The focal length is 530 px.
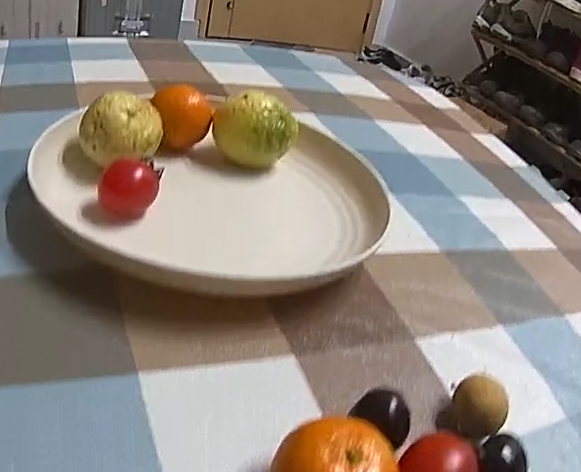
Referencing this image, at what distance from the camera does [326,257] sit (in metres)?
0.309

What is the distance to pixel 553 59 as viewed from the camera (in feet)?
5.693

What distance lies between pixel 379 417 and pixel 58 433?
127 mm

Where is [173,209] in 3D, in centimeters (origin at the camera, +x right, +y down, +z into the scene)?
(-7.1, -1.7, 31.8)

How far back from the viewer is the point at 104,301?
0.245 m

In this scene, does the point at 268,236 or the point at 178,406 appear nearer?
the point at 178,406

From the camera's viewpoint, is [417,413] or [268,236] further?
[268,236]

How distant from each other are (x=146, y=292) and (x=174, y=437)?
86 millimetres

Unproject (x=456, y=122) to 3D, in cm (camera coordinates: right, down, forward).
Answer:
(21.3, -14.8, 64.4)

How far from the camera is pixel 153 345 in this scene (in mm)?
231

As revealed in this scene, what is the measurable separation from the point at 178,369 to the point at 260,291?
2.08 inches

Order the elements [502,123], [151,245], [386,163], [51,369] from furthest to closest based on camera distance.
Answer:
[502,123] > [386,163] > [151,245] > [51,369]

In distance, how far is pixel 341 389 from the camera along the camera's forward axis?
0.778ft

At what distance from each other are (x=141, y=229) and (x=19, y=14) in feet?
6.351

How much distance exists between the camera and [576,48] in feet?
5.513

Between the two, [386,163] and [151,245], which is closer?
[151,245]

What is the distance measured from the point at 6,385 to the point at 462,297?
0.875ft

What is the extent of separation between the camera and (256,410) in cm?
21.6

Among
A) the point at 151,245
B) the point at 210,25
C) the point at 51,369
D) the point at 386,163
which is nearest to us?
the point at 51,369

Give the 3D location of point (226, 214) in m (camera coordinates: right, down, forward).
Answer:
(-0.039, -0.014, 0.327)

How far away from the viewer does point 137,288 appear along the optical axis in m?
0.259

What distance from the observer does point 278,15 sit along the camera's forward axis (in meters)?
2.889
